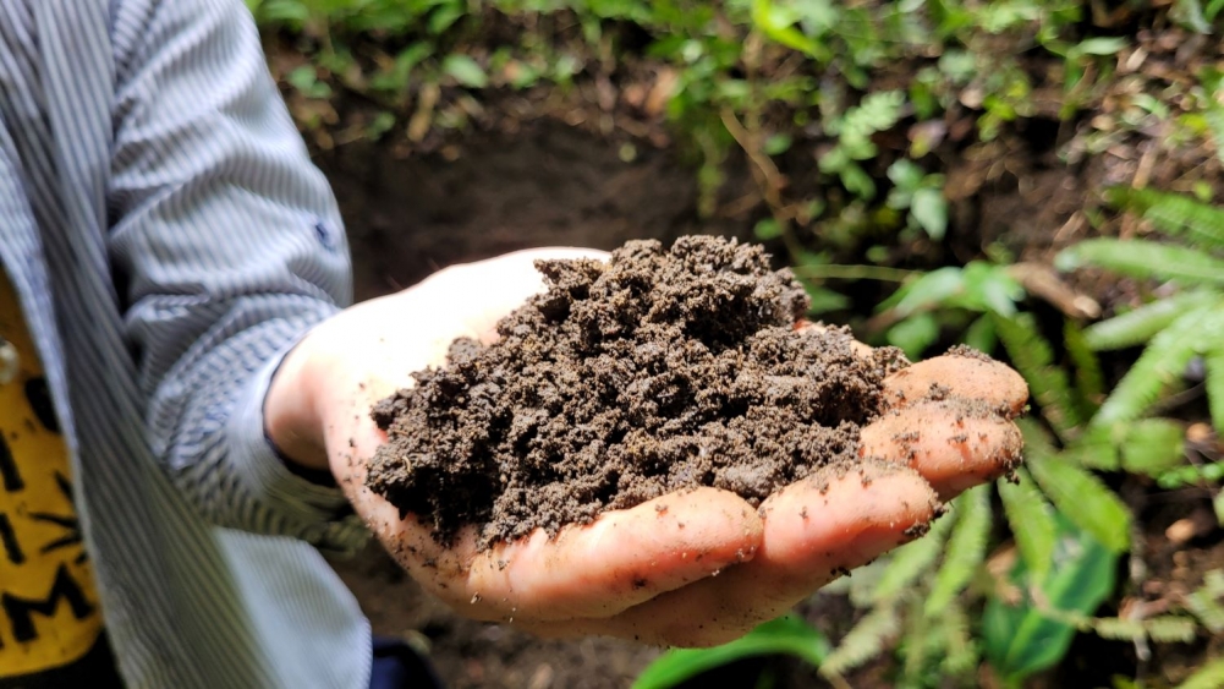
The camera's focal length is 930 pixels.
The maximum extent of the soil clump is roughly 12.0cm.
